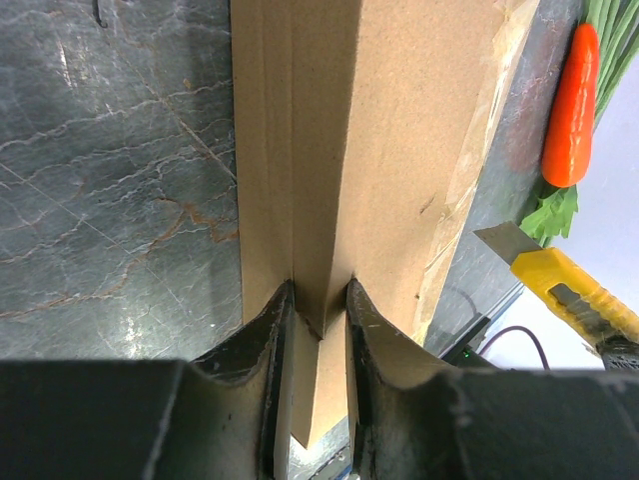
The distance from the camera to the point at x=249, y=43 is 10.6 centimeters.
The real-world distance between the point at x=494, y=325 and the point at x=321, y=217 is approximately 68.7 centimeters.
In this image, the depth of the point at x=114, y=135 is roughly 10.4 centimeters.
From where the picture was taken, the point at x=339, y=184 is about 10.2 centimeters away.
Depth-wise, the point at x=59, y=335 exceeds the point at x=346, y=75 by 3.2 centimeters.
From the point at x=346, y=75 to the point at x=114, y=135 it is 6.4 centimeters.
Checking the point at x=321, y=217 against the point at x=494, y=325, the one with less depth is the point at x=321, y=217.
